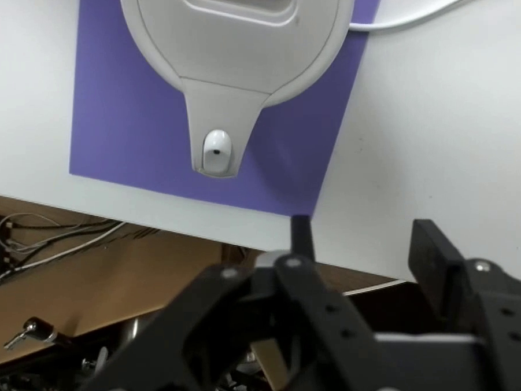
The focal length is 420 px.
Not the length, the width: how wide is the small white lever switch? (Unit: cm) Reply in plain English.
1.7cm wide.
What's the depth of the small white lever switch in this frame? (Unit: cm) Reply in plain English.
Close to 25.9cm.
